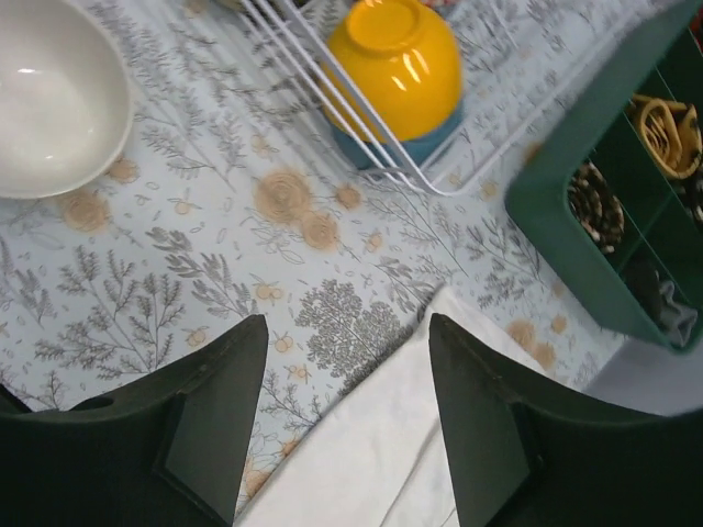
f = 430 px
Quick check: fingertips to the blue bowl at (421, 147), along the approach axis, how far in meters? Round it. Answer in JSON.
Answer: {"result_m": 0.20}
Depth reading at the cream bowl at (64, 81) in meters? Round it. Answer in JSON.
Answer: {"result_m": 0.29}
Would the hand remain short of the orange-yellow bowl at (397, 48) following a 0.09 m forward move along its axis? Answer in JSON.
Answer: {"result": true}
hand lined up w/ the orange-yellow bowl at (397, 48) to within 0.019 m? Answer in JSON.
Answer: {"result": false}
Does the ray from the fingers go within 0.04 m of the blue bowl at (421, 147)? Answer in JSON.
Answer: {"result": false}
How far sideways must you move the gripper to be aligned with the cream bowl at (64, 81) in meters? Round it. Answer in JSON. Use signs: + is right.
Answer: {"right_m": -0.20}
